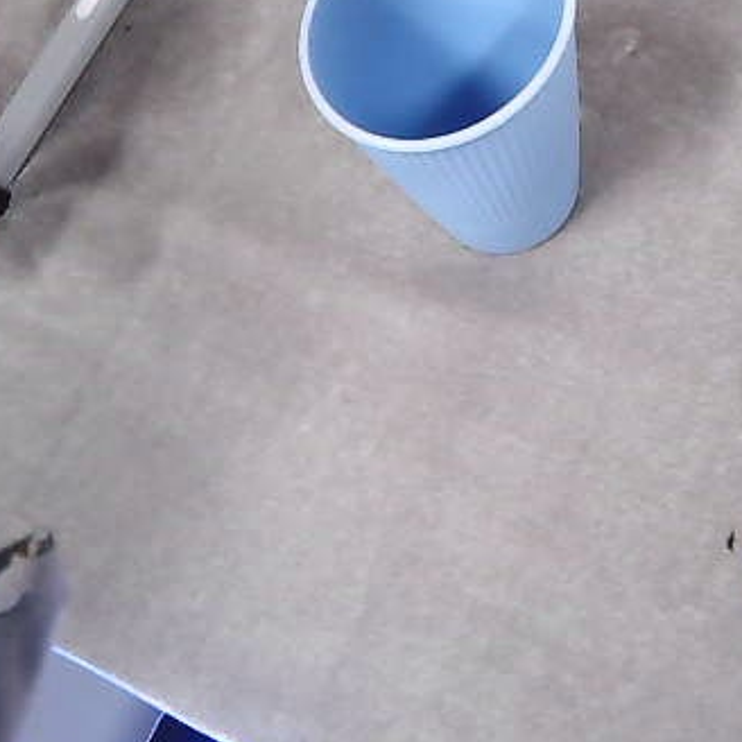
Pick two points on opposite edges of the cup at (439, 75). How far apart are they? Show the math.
Physical size ≈ 8.0 cm
Opposite edges: (302, 75), (577, 75)
Apparent size = 577 − 302 = 275 px
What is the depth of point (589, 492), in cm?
34.9
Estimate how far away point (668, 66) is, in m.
0.389
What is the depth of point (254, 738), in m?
0.355
